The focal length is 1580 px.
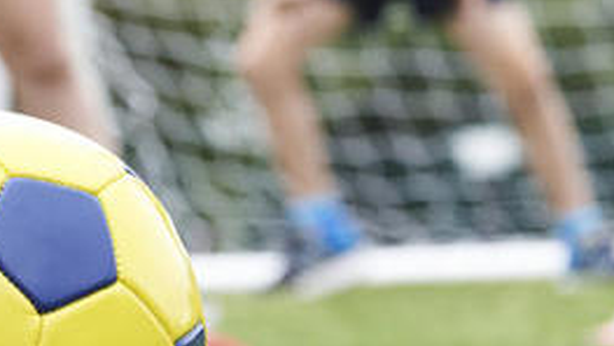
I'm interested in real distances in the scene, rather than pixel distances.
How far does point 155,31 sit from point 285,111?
271 centimetres

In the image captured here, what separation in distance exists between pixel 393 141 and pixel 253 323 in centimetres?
768

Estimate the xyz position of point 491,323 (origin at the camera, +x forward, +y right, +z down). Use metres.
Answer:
(4.66, 0.54, 0.44)

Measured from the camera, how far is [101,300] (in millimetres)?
1414

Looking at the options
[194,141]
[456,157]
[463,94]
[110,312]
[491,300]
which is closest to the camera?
[110,312]

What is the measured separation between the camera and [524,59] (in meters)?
5.76

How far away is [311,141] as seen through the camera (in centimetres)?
594

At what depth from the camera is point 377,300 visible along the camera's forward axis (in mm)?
5612

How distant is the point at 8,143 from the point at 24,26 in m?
1.43

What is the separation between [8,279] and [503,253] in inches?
229

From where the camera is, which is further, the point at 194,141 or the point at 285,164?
the point at 194,141

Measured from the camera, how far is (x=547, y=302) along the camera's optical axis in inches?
213

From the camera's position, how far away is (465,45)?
598 cm

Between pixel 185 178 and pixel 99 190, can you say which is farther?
pixel 185 178

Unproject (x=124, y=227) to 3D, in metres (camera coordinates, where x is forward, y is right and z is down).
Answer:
(1.48, -0.17, 0.05)

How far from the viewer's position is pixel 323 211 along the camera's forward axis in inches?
231

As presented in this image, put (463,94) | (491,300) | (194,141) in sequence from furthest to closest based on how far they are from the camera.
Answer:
(463,94), (194,141), (491,300)

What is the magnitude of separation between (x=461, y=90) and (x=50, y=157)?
13727 millimetres

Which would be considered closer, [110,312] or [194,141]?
[110,312]

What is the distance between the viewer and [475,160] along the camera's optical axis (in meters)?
9.39

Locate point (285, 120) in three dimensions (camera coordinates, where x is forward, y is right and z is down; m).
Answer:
(5.84, -0.08, -0.19)

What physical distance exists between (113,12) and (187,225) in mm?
1204

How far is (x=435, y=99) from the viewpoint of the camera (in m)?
13.5
